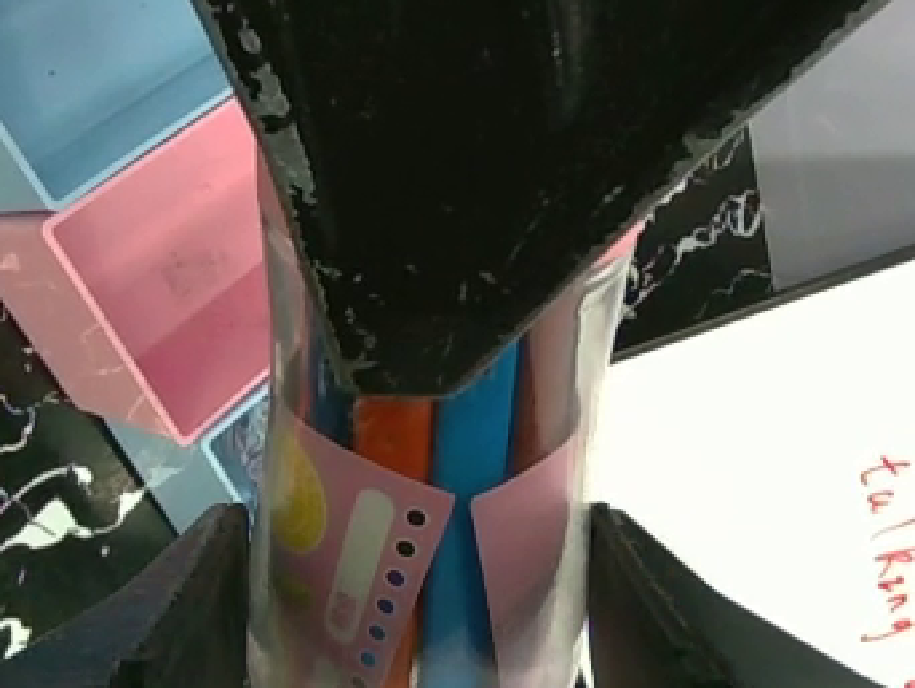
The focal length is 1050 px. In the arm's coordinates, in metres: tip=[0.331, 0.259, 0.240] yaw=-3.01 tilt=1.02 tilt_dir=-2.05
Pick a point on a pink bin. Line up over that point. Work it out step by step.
Pink bin: at (135, 290)
Where the gripper would land: (420, 533)
Offset right in the picture ~ 0.070 m (measured in the arm's xy plane; from this camera angle, the point appears left of the landing spot)
Offset up in the picture ~ 0.035 m
Picture right, in the arm's axes = (cos(yaw), sin(yaw)) = (cos(-3.01), sin(-3.01)) = (-0.991, -0.131)
Picture up, in the arm's axes = (-sin(yaw), cos(yaw)) = (0.131, -0.991)
Move = offset right * picture right + offset up * picture up = 0.070 * (-0.991, -0.131) + 0.035 * (0.131, -0.991) = (-0.065, -0.044) m
Goal = tip + move = (0.331, 0.259) + (-0.065, -0.044) = (0.266, 0.215) m
Distance to move = sqrt((-0.065)**2 + (-0.044)**2) = 0.078 m
Lined up already (within 0.02 m)? 0.078 >= 0.02, so no
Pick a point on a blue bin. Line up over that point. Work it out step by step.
Blue bin: at (14, 17)
Where the gripper would land: (420, 533)
Offset right in the picture ~ 0.032 m (measured in the arm's xy plane; from this camera angle, the point appears left of the landing spot)
Offset up in the picture ~ 0.119 m
Picture right, in the arm's axes = (cos(yaw), sin(yaw)) = (cos(-3.01), sin(-3.01)) = (-0.991, -0.131)
Picture up, in the arm's axes = (-sin(yaw), cos(yaw)) = (0.131, -0.991)
Move = offset right * picture right + offset up * picture up = 0.032 * (-0.991, -0.131) + 0.119 * (0.131, -0.991) = (-0.016, -0.122) m
Goal = tip + move = (0.331, 0.259) + (-0.016, -0.122) = (0.315, 0.137) m
Distance to move = sqrt((-0.016)**2 + (-0.122)**2) = 0.123 m
Lined up already (within 0.02 m)? 0.123 >= 0.02, so no
